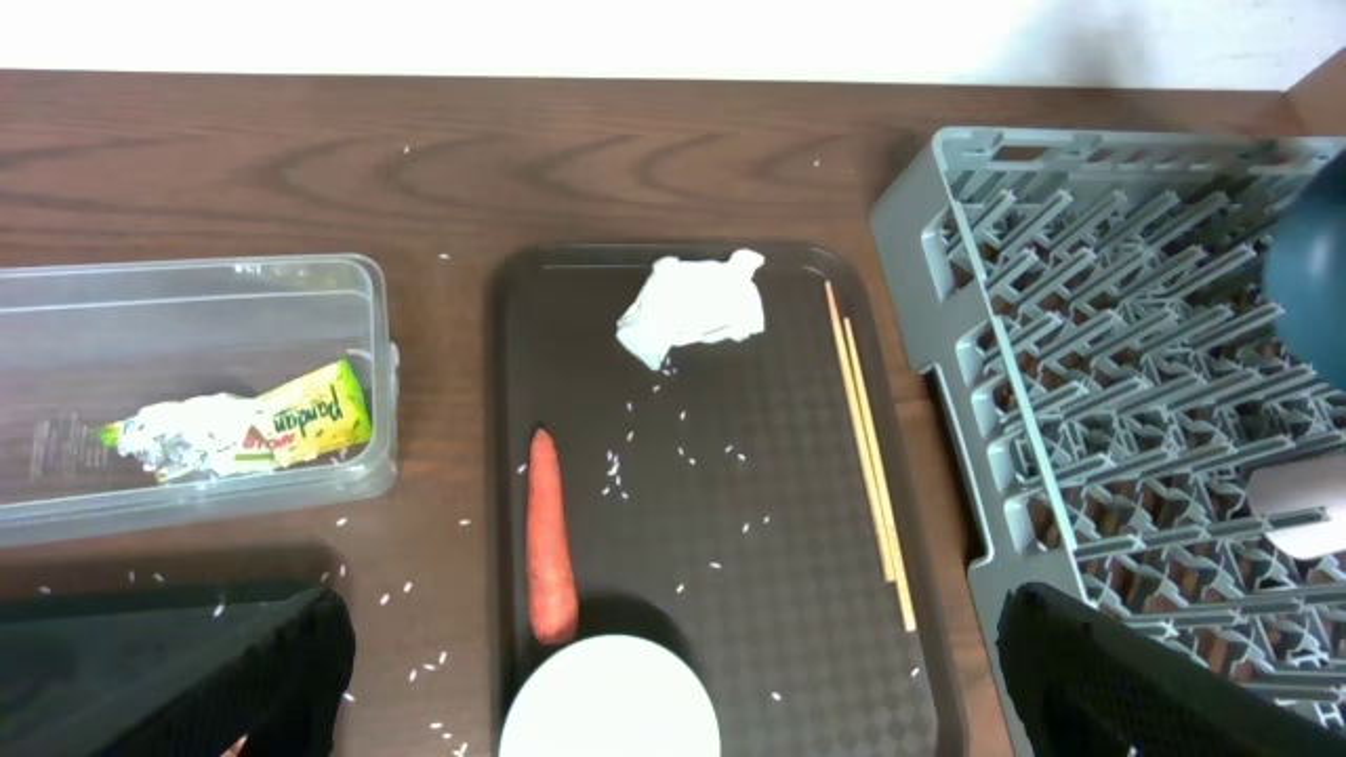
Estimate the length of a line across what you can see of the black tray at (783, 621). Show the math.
Actual size: about 29.9 cm
Edges: (494, 502), (911, 497)
Apparent size = sqrt((911 - 494)^2 + (502 - 497)^2) = 417 px
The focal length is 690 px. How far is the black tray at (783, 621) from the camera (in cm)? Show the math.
Depth = focal length * actual size / apparent size = 690 * 29.9 / 417 = 49.5 cm
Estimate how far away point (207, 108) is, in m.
0.52
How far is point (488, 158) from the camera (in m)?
0.56
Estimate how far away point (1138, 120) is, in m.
0.73
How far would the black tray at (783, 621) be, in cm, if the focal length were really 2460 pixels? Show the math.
Depth = focal length * actual size / apparent size = 2460 * 29.9 / 417 = 176.4 cm
